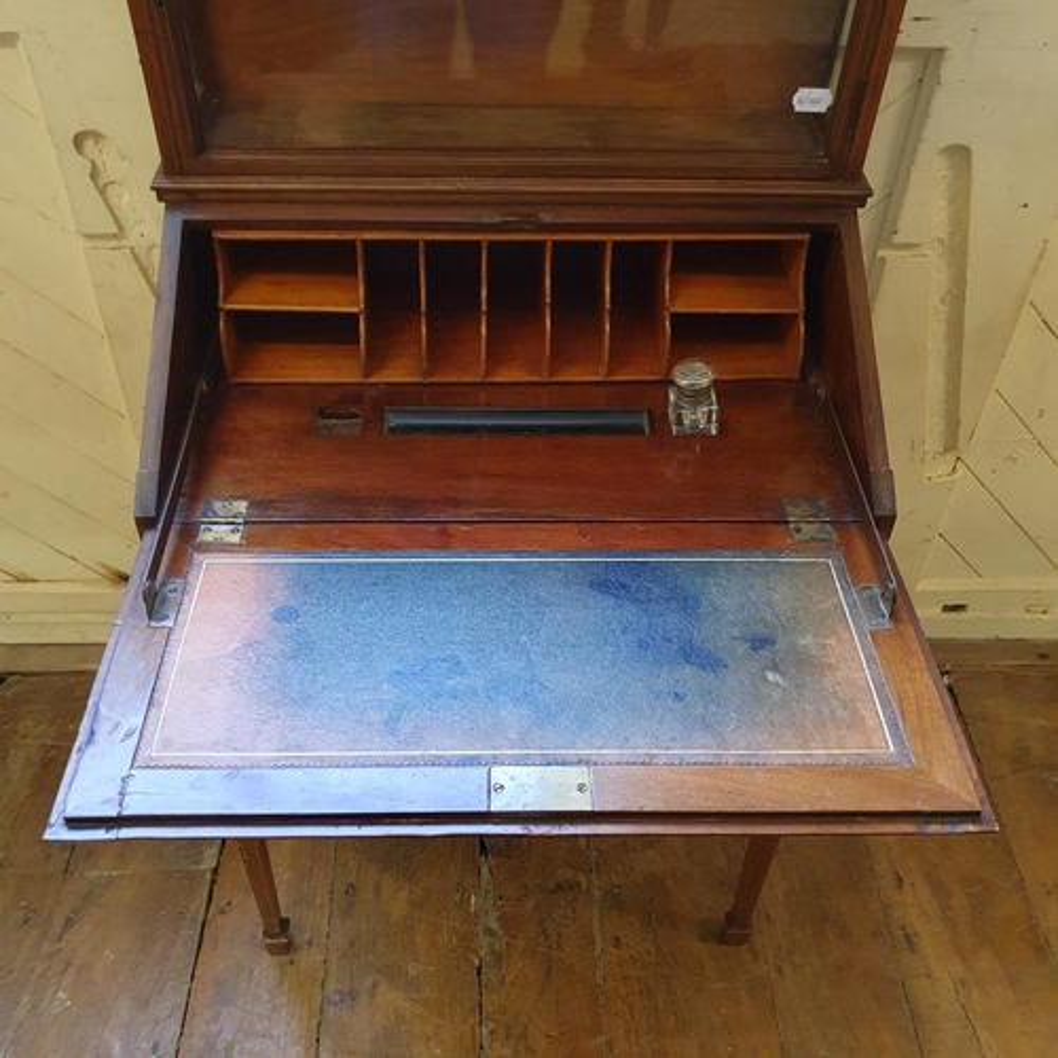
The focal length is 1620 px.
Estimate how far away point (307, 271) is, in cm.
155.8
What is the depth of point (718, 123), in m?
1.506
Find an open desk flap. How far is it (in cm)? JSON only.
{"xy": [506, 697], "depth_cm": 134.7}
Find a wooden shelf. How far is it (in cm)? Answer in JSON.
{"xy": [288, 276], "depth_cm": 155.3}
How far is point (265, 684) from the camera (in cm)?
134.6
